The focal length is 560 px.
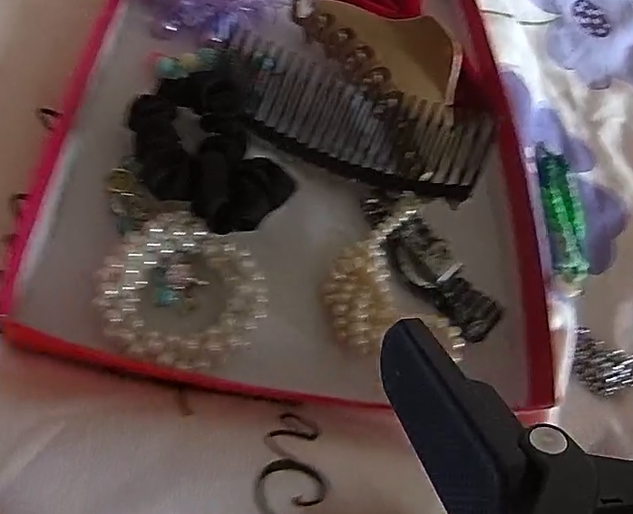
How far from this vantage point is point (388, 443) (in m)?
0.19

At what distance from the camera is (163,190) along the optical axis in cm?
17.9

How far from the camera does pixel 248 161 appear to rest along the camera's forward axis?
0.20m

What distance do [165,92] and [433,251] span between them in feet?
0.43

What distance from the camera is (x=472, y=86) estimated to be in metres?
0.29

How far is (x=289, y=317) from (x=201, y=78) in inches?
4.07

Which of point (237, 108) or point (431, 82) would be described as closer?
point (237, 108)

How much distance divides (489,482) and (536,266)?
0.19m

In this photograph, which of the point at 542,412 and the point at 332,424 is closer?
the point at 332,424

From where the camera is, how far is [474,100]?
294 millimetres

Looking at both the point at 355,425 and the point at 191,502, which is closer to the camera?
the point at 191,502

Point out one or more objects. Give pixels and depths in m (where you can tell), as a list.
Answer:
- black scrunchie [209, 155]: 0.181 m
- red-rimmed shallow box [54, 155]: 0.187 m
- silver chain [608, 373]

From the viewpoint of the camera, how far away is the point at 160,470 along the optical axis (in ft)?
0.50

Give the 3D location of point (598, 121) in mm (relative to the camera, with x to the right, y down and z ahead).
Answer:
(222, -91, 383)

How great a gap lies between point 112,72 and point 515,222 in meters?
0.20

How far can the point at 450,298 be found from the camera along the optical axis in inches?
9.26

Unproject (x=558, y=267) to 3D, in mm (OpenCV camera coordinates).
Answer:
(134, 10, 288)

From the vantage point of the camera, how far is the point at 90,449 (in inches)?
5.77
